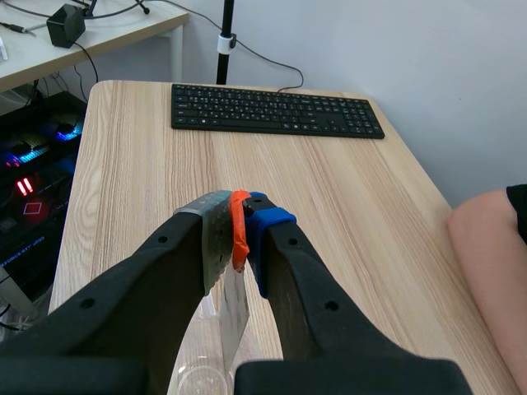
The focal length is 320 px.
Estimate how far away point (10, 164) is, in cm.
74.5
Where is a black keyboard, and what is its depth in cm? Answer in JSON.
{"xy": [216, 109], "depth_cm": 58.7}
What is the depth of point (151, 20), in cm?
78.4
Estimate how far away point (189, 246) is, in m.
0.095
